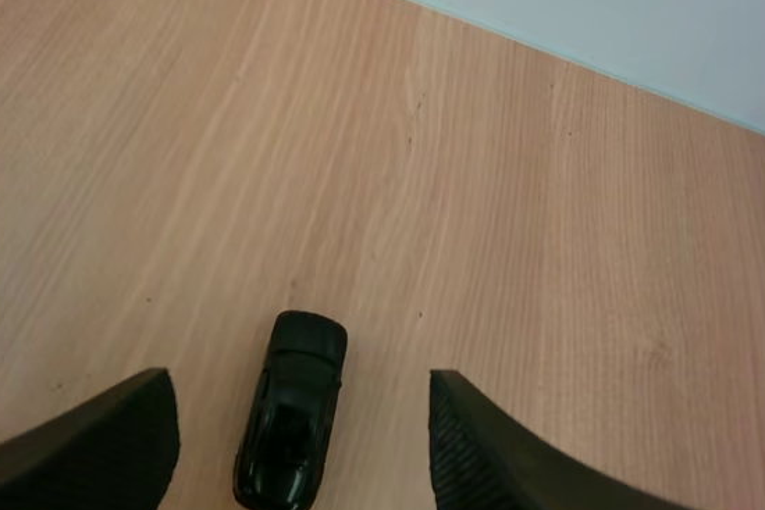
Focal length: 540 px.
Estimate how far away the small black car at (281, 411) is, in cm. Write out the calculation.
Physical span ≈ 2.6 cm
Edges: (254, 405), (331, 424)
Span in pixels = √((331 - 254)² + (424 - 405)²) = 79 px
Depth = focal length × physical span / span in pixels = 540 × 2.6 / 79 = 17.8 cm
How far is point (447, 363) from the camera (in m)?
0.215
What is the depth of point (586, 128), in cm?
29.4
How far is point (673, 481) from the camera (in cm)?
21.7
